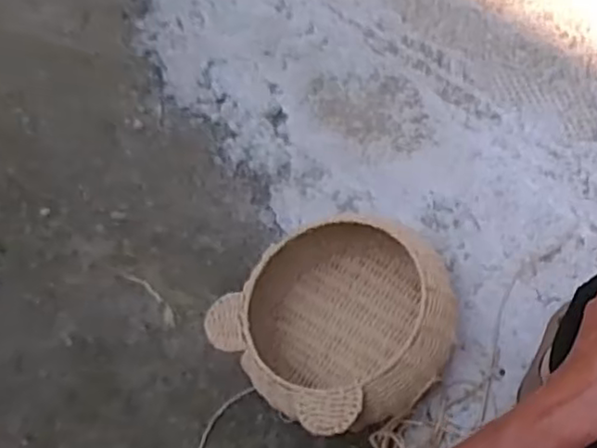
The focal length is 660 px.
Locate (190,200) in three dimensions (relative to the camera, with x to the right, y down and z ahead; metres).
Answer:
(-0.174, -0.034, 1.217)

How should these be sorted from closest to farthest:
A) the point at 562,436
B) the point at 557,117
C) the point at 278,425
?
the point at 562,436
the point at 278,425
the point at 557,117

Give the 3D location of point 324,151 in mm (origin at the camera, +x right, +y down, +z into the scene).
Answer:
(56, -125, 1217)

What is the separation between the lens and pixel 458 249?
3.377 ft

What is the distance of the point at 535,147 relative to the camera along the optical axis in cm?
110.3

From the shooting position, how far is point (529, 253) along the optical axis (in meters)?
1.00

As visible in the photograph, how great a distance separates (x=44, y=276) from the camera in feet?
3.95

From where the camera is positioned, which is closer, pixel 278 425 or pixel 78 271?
pixel 278 425

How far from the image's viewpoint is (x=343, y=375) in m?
0.95

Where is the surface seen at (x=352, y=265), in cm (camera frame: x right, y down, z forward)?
(9.0, 6.7, 103.5)

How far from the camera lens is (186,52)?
1422 mm

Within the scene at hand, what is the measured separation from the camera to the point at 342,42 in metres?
1.37

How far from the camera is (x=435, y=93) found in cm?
123.5

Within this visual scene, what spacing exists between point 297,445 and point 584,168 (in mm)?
653

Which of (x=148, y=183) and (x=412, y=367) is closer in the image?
(x=412, y=367)

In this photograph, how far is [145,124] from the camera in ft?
4.41

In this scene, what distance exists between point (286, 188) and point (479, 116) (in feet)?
1.21

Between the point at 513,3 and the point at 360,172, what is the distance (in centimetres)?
51.1

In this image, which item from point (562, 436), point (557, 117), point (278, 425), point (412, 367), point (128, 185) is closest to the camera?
point (562, 436)

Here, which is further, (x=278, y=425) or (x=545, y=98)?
(x=545, y=98)

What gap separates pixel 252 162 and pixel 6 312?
45.6cm

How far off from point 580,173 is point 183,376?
72.2 cm

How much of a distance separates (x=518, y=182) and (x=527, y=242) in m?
0.12
